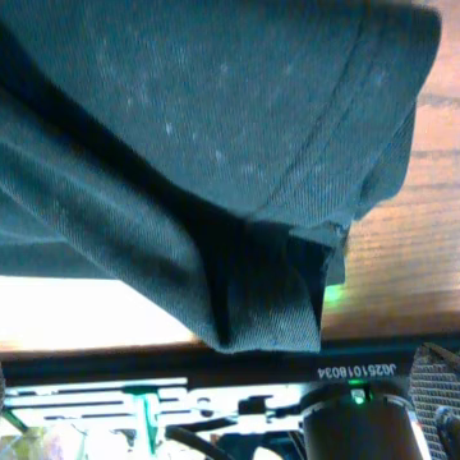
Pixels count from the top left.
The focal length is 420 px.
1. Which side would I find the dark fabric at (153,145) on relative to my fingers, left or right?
left
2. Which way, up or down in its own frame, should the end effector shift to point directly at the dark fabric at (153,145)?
up
